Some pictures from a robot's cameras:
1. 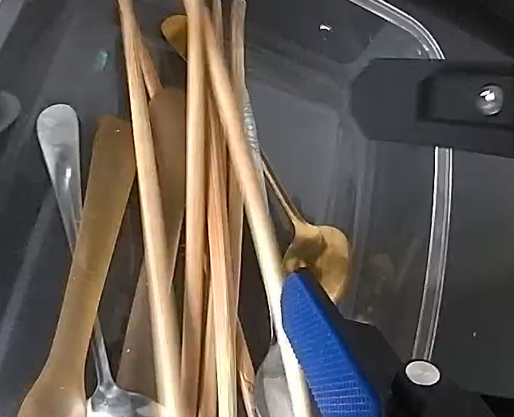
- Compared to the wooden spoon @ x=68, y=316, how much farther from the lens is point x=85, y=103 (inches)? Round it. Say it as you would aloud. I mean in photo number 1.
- One inch
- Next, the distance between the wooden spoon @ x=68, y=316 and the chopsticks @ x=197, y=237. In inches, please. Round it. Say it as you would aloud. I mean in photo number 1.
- Two inches
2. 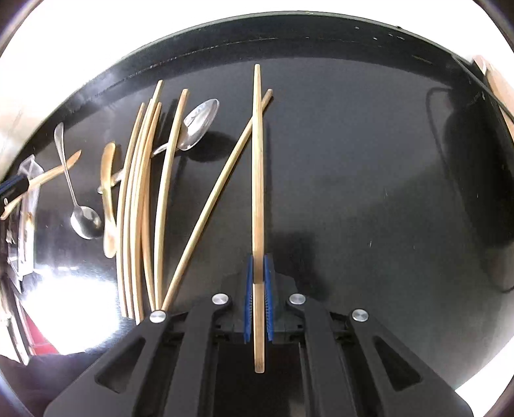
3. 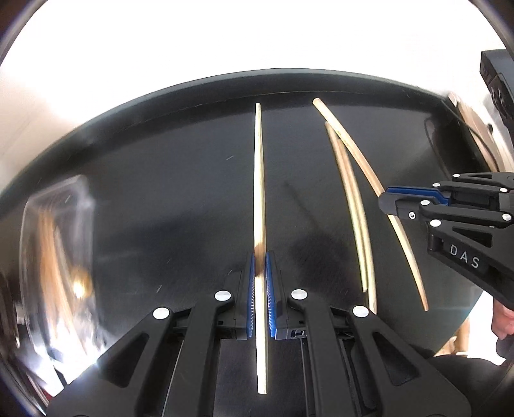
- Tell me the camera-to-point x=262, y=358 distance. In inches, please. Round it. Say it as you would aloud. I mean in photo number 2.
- Four inches
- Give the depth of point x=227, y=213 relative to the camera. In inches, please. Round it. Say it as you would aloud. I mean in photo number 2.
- Six inches
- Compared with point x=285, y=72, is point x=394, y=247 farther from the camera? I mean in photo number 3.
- No
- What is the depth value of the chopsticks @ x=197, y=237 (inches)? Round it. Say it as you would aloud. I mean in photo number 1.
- Seven inches
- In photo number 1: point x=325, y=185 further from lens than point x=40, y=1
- Yes
